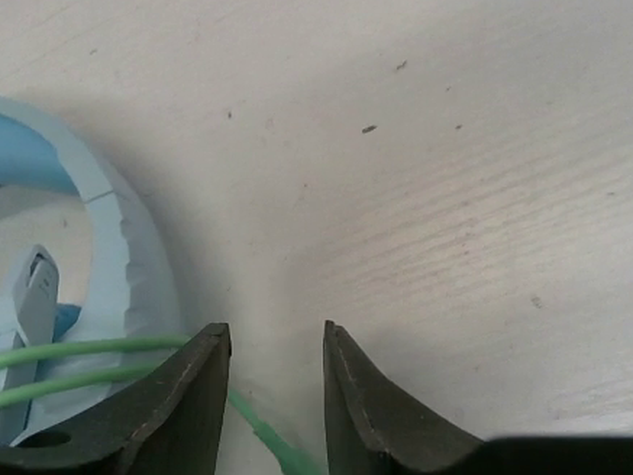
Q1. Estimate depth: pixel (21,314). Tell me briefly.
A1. Pixel (21,314) has a depth from the camera of 13.4 cm.

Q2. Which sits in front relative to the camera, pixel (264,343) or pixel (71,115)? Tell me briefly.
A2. Between pixel (264,343) and pixel (71,115), the lens is nearest to pixel (264,343).

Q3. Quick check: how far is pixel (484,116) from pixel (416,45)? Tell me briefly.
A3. Straight-line distance, pixel (484,116) to pixel (416,45): 3.2 cm.

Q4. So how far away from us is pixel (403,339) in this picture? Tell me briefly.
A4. The distance between the lens and pixel (403,339) is 17.8 cm.

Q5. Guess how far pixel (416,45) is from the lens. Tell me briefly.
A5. The depth of pixel (416,45) is 18.6 cm.

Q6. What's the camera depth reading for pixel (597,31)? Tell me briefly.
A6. Measured from the camera, pixel (597,31) is 16.9 cm away.

